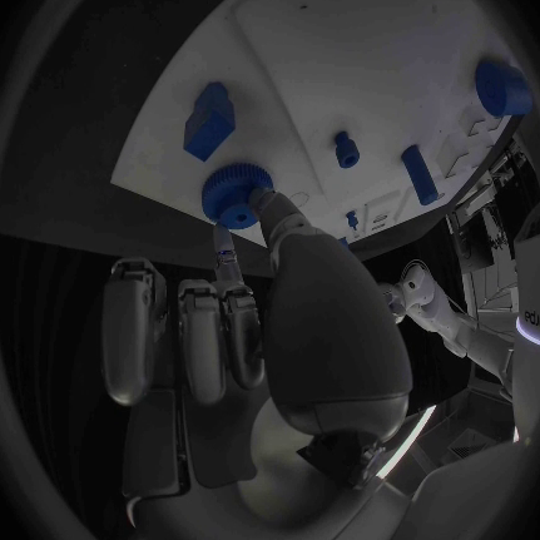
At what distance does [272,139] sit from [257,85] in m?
0.034

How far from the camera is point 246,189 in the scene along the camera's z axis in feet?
0.384

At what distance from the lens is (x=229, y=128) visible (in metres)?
0.057

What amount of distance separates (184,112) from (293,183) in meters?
0.100

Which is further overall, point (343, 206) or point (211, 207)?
point (343, 206)

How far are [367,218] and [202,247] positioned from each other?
0.252 metres

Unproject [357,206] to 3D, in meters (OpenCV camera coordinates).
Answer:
(0.120, -0.069, 0.205)

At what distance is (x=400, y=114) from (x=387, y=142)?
0.022 m

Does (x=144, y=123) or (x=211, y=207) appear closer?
(x=144, y=123)

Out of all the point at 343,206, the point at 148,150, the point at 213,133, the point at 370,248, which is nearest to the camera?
the point at 213,133

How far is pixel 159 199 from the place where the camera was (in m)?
0.122

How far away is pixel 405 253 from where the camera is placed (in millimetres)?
1036

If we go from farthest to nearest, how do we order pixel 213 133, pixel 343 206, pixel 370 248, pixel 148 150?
pixel 370 248, pixel 343 206, pixel 148 150, pixel 213 133

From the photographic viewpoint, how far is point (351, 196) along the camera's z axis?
6.02 inches

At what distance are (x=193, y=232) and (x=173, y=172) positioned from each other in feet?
0.312

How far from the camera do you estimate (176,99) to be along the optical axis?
59mm

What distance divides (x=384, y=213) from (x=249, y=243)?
0.214 meters

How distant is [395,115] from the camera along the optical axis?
0.073 metres

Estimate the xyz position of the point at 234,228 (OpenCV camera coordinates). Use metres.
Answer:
(-0.032, -0.030, 0.151)

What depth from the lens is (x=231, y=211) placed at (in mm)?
124

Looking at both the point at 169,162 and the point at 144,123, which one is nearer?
the point at 144,123

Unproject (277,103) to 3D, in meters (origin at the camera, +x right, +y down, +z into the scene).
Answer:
(0.004, -0.071, 0.073)

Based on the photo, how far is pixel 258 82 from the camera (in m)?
0.060
